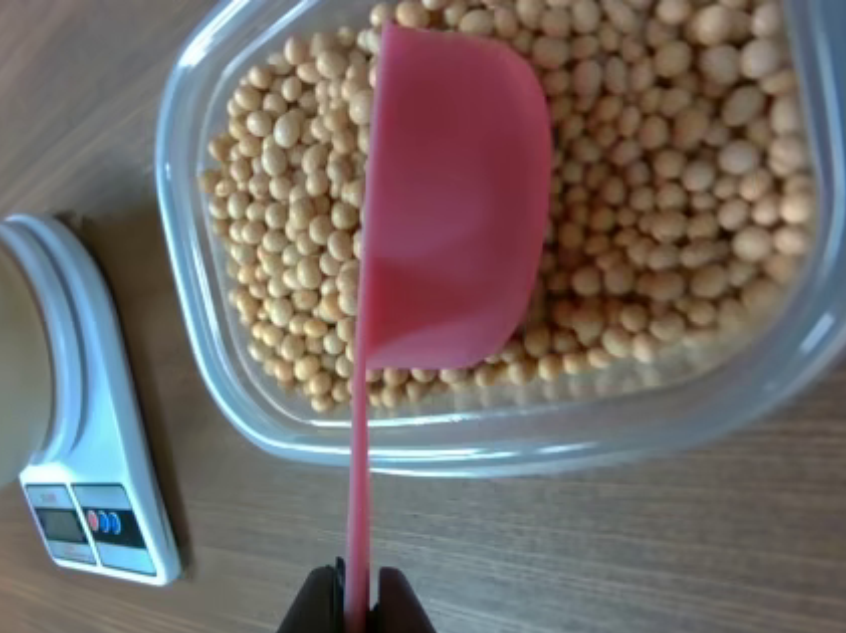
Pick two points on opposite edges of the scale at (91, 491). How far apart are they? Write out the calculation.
True size: about 21.4 cm
Edges: (21, 216), (114, 578)
Apparent size = sqrt((114 - 21)^2 + (578 - 216)^2) = 374 px
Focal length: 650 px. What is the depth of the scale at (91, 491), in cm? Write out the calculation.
Distance from the camera = focal length * true size / apparent size = 650 * 21.4 / 374 = 37.2 cm
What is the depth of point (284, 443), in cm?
16.7
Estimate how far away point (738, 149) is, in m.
0.122
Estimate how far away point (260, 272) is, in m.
0.178
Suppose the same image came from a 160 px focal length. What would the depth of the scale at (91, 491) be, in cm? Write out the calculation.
Distance from the camera = focal length * true size / apparent size = 160 * 21.4 / 374 = 9.2 cm
